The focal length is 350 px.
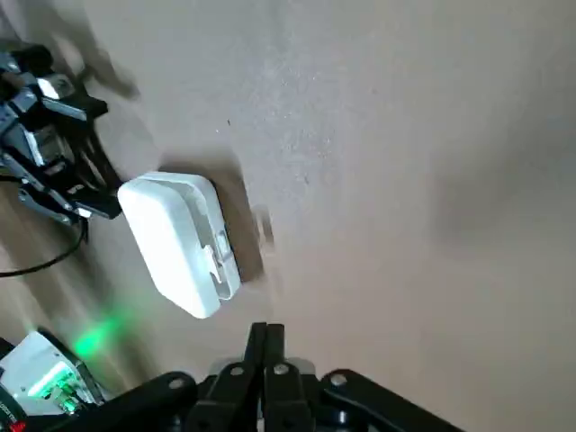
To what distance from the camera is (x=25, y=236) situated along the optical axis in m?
0.516

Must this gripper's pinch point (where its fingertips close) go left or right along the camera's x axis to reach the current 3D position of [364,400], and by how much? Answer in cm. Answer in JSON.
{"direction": "right", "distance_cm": 2.9}

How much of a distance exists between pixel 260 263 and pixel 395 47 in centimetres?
17.9

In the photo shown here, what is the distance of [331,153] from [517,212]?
0.313 ft

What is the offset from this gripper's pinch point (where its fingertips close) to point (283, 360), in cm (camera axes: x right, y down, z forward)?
(0.7, -0.6, -3.9)

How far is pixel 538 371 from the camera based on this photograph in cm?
19.9

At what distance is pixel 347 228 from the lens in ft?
0.706

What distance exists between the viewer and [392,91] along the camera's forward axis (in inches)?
6.39

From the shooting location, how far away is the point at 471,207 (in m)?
0.171

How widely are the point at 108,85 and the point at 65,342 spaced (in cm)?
68.5

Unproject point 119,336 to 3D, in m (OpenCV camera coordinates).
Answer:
(-0.262, 0.183, 0.534)

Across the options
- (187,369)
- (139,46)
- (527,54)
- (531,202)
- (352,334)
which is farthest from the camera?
(187,369)

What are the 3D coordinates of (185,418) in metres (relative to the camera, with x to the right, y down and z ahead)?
(-0.026, 0.050, 0.086)

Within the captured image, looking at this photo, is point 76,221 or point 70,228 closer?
point 76,221

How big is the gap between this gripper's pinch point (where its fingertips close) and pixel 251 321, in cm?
17.6

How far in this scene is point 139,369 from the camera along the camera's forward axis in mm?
566

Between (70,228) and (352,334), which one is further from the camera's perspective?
(70,228)

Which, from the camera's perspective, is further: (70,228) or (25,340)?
(25,340)

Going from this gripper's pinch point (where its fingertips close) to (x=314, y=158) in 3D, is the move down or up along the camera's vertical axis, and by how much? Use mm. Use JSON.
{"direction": "up", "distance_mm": 89}

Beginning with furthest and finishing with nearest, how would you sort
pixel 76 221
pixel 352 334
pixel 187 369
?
pixel 187 369 → pixel 76 221 → pixel 352 334

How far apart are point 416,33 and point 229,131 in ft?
0.401

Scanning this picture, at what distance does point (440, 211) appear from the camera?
0.591 ft

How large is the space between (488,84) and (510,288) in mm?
106

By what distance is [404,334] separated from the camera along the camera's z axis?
0.775 feet

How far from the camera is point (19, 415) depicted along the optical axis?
27.78 inches

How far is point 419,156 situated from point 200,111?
140mm

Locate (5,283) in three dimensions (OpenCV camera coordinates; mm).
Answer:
(-590, 137, 720)
